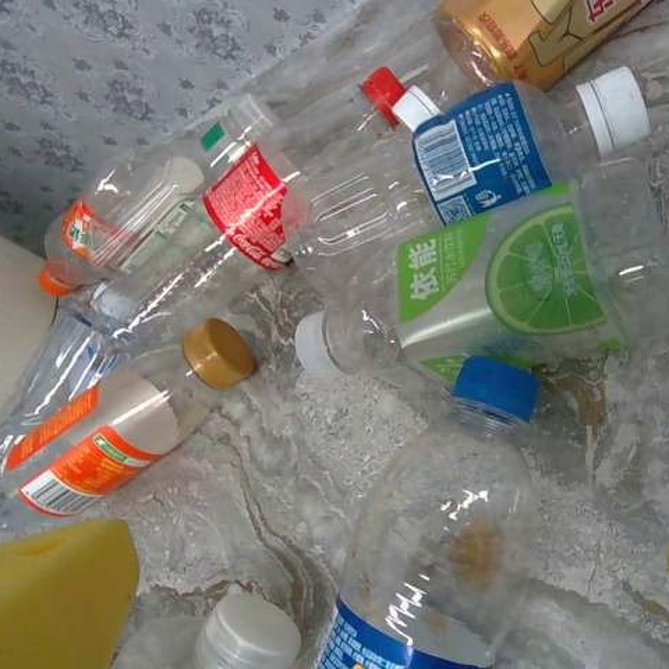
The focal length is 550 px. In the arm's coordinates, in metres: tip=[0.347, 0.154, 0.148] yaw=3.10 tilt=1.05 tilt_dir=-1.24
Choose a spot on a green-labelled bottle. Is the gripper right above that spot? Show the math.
Green-labelled bottle: pixel (521, 278)
Where the gripper would land: (604, 581)
Offset right in the image ≈ 0.005 m (as if seen from straight overhead; perspective puts the point's pixel left of the landing spot)
Offset up in the image ≈ 0.092 m
Image right, in the arm's axes = (cos(yaw), sin(yaw)) = (cos(3.10), sin(3.10)) = (-0.999, 0.042)
Image up, in the arm's axes = (-sin(yaw), cos(yaw)) = (-0.042, -0.999)
Move = offset right * image right + offset up * image up = 0.005 * (-0.999, 0.042) + 0.092 * (-0.042, -0.999) = (-0.009, -0.092) m
Target = tip + move = (0.347, 0.154) + (-0.009, -0.092) = (0.338, 0.062) m
Length of the move = sqrt((-0.009)^2 + (-0.092)^2) = 0.092 m
Lined up (within 0.02 m)? 0.092 >= 0.02, so no
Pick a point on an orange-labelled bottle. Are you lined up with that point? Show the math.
Orange-labelled bottle: pixel (81, 453)
Where the gripper would land: (604, 581)
Offset right in the image ≈ -0.254 m
Offset up in the image ≈ 0.074 m
Image right, in the arm's axes = (cos(yaw), sin(yaw)) = (cos(3.10), sin(3.10)) = (-0.999, 0.042)
Image up, in the arm's axes = (-sin(yaw), cos(yaw)) = (-0.042, -0.999)
Move = offset right * image right + offset up * image up = -0.254 * (-0.999, 0.042) + 0.074 * (-0.042, -0.999) = (0.251, -0.085) m
Target = tip + move = (0.347, 0.154) + (0.251, -0.085) = (0.598, 0.069) m
Length of the move = sqrt(0.251^2 + (-0.085)^2) = 0.265 m
Lined up (within 0.02 m)? 0.265 >= 0.02, so no
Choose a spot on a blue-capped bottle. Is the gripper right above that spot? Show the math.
Blue-capped bottle: pixel (438, 544)
Where the gripper would land: (604, 581)
Offset right in the image ≈ -0.037 m
Offset up in the image ≈ 0.010 m
Image right, in the arm's axes = (cos(yaw), sin(yaw)) = (cos(3.10), sin(3.10)) = (-0.999, 0.042)
Image up, in the arm's axes = (-sin(yaw), cos(yaw)) = (-0.042, -0.999)
Move = offset right * image right + offset up * image up = -0.037 * (-0.999, 0.042) + 0.010 * (-0.042, -0.999) = (0.037, -0.012) m
Target = tip + move = (0.347, 0.154) + (0.037, -0.012) = (0.384, 0.142) m
Length of the move = sqrt(0.037^2 + (-0.012)^2) = 0.039 m
Lined up (within 0.02 m)? 0.039 >= 0.02, so no
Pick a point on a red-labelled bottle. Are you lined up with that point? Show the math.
Red-labelled bottle: pixel (247, 204)
Where the gripper would land: (604, 581)
Offset right in the image ≈ -0.137 m
Offset up in the image ≈ 0.193 m
Image right, in the arm's axes = (cos(yaw), sin(yaw)) = (cos(3.10), sin(3.10)) = (-0.999, 0.042)
Image up, in the arm's axes = (-sin(yaw), cos(yaw)) = (-0.042, -0.999)
Move = offset right * image right + offset up * image up = -0.137 * (-0.999, 0.042) + 0.193 * (-0.042, -0.999) = (0.129, -0.199) m
Target = tip + move = (0.347, 0.154) + (0.129, -0.199) = (0.476, -0.045) m
Length of the move = sqrt(0.129^2 + (-0.199)^2) = 0.237 m
Lined up (within 0.02 m)? 0.237 >= 0.02, so no
